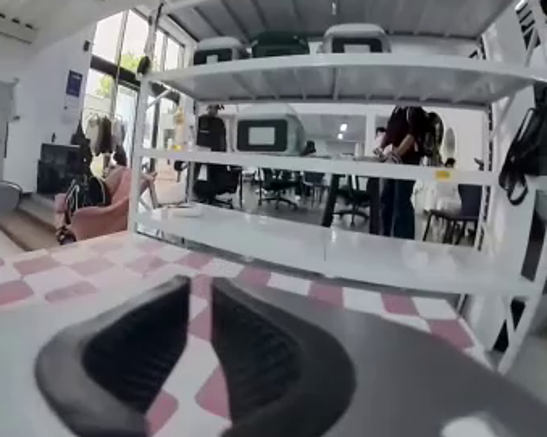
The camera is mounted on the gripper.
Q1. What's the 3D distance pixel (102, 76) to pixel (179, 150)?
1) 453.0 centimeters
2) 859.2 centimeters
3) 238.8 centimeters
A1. 1

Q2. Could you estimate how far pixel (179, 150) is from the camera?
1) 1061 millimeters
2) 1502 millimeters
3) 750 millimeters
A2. 1

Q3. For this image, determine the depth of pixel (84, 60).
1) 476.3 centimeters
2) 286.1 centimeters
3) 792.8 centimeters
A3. 2

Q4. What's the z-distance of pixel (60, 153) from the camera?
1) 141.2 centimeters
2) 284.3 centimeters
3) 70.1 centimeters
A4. 2

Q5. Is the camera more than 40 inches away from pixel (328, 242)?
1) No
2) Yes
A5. 2

